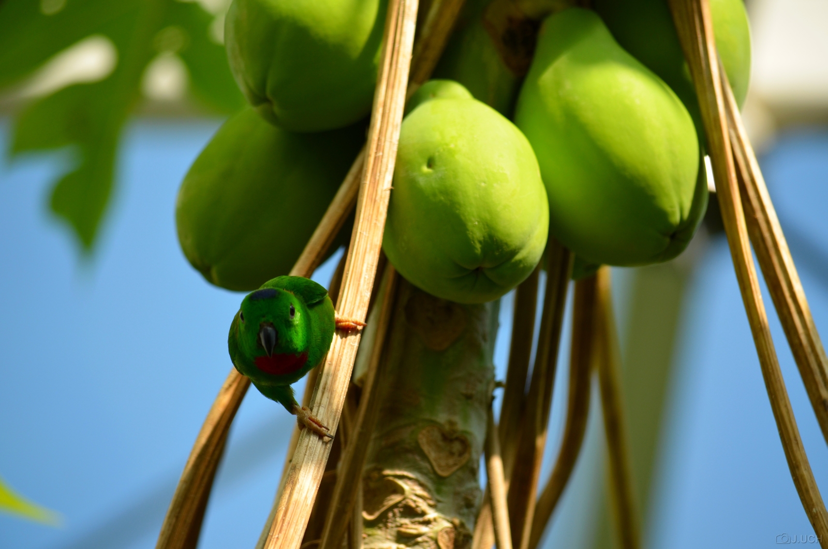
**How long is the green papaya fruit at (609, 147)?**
Roughly 141 mm at its longest.

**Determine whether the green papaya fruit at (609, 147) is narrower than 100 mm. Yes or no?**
Yes

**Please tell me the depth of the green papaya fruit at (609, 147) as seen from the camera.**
621 mm or so.

